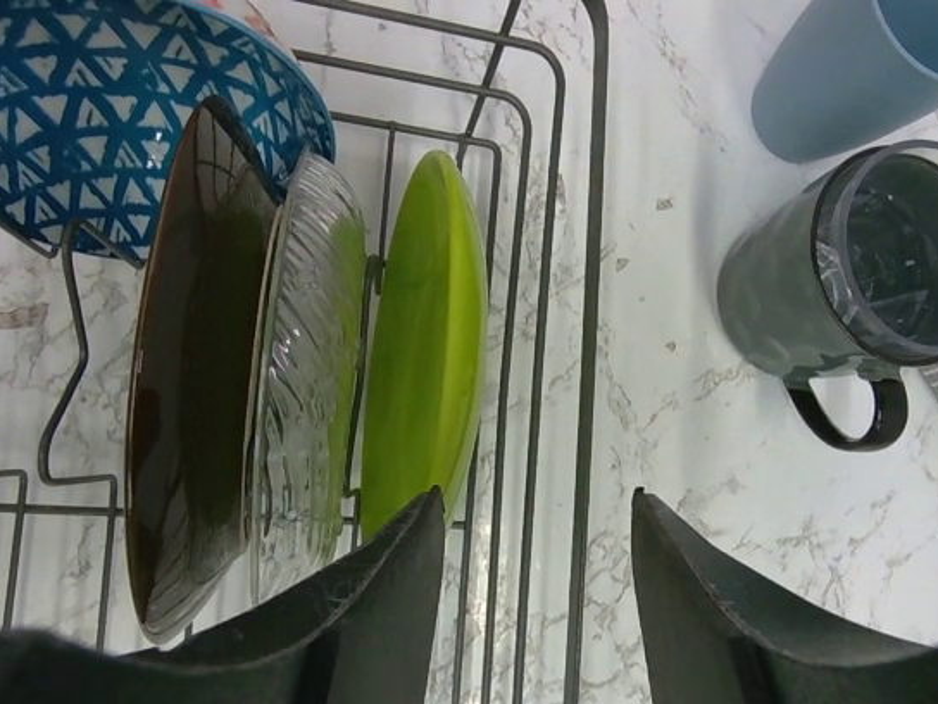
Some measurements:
Tell me whether the dark grey mug near column 883, row 271 is left or right of the end effector.
right

Tell me whether the lime-green dish near column 431, row 318 is left or right of the end effector.
left

Tell me whether the blue patterned bowl near column 102, row 78 is left or right of the end effector.
left

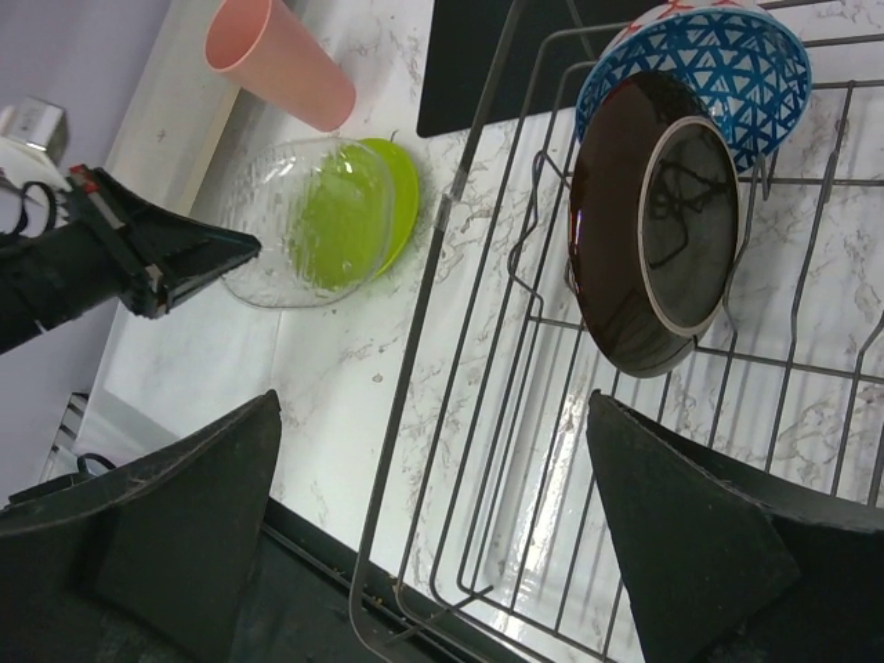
Tell me whether the dish rack near column 547, row 604 is left or right of the end effector.
right

Tell me whether the blue patterned bowl near column 732, row 51 is left or right of the end effector.
right

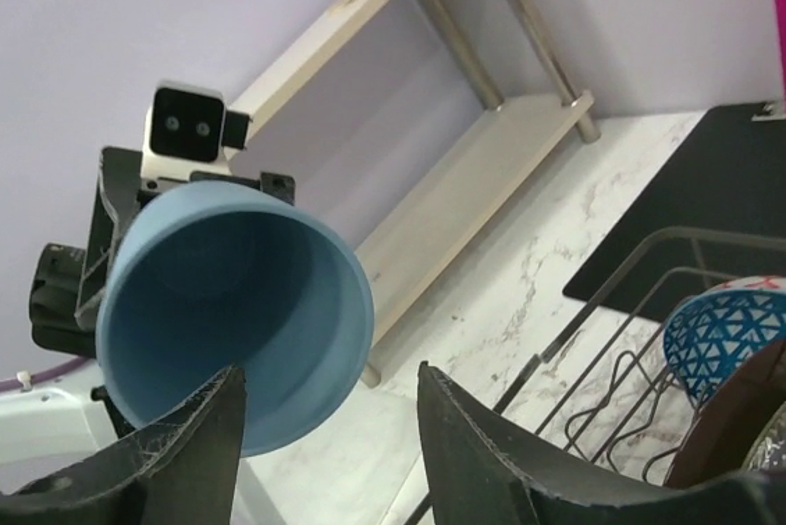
Tell me whether the blue patterned bowl near column 732, row 320 is left or right of the end effector.
right

Tell me whether the light blue cup near column 227, row 276 is left or right of the end effector.
left

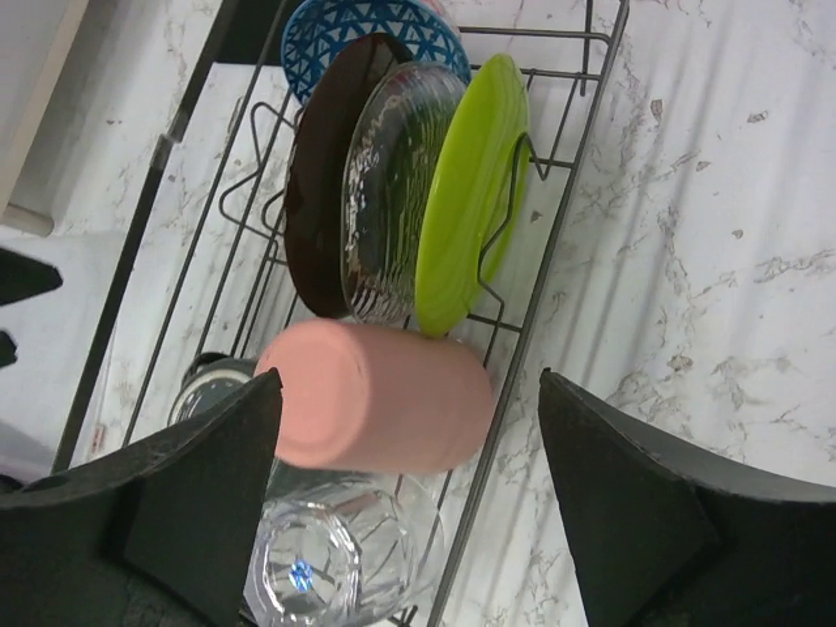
Tell me whether the dark red plate near column 344, row 90 is left or right of the end effector.
left

Tell me whether the pink cup near column 382, row 399 is left or right of the end effector.
left

